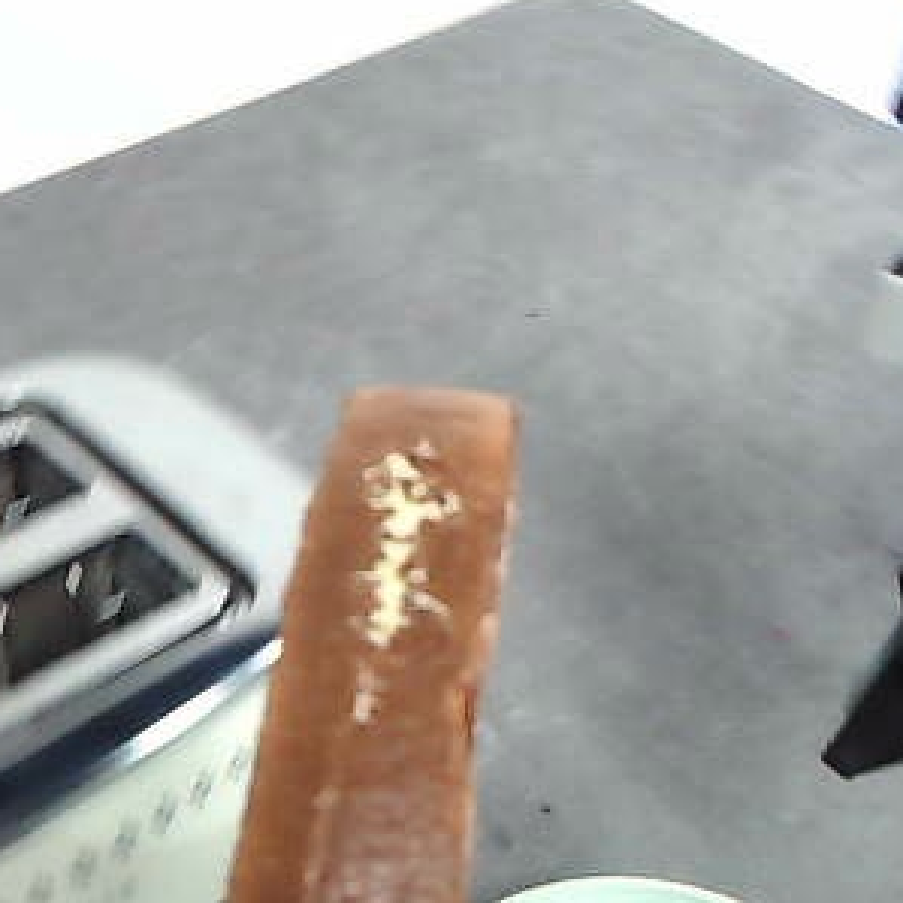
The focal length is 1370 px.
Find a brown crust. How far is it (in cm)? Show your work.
Location: (372, 732)
Edges: (234, 868), (466, 885)
Apparent size = √((466 − 234)² + (885 − 868)²) = 233 px
Actual size ≈ 1.6 cm
Depth = focal length × actual size ÷ apparent size = 1370 × 1.6 ÷ 233 = 9.4 cm
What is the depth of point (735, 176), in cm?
90.1
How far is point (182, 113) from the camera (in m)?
0.902
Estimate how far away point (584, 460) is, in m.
0.706
